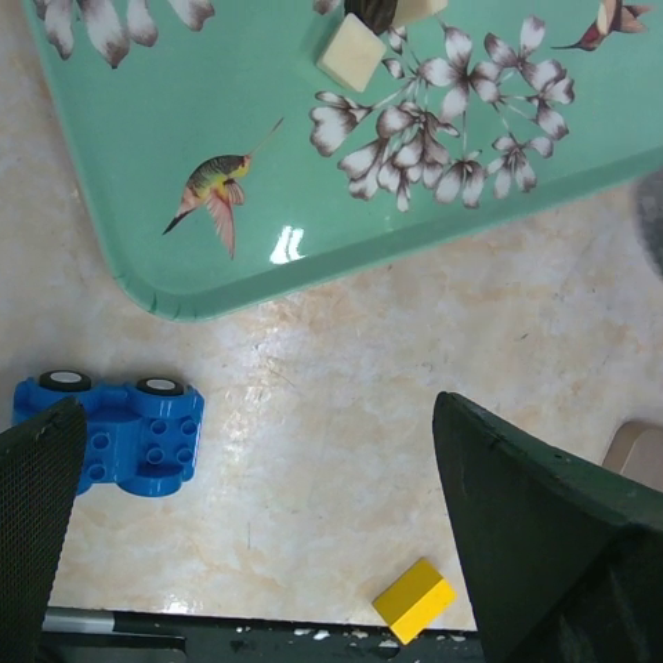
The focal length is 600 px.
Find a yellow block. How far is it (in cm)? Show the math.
Pixel: (419, 594)
Opposite edges: (388, 624), (441, 577)
Span in the image = √((441 - 388)² + (624 - 577)²) = 71 px
Actual span ≈ 4.8 cm
Depth = focal length × actual span / span in the image = 600 × 4.8 / 71 = 40.6 cm
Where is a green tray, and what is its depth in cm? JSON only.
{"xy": [183, 107], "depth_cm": 29.1}
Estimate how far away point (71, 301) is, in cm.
30.0
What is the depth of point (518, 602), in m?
0.100
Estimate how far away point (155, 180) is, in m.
0.295
